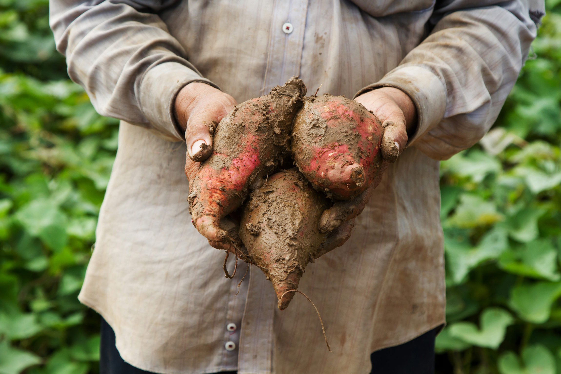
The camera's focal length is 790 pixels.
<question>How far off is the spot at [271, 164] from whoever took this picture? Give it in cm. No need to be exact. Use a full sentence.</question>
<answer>The depth of the spot at [271, 164] is 78 centimeters.</answer>
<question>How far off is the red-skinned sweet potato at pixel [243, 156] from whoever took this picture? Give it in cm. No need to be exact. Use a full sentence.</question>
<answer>The depth of the red-skinned sweet potato at pixel [243, 156] is 76 centimeters.</answer>
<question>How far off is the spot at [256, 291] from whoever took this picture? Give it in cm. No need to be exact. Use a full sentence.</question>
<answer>The depth of the spot at [256, 291] is 83 centimeters.</answer>
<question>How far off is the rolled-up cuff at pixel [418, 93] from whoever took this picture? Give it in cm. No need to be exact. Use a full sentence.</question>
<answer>The depth of the rolled-up cuff at pixel [418, 93] is 79 centimeters.</answer>
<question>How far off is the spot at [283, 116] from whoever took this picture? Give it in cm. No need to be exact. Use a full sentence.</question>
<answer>The depth of the spot at [283, 116] is 77 centimeters.</answer>
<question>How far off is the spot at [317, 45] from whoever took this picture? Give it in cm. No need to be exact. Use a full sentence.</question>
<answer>The depth of the spot at [317, 45] is 83 centimeters.</answer>
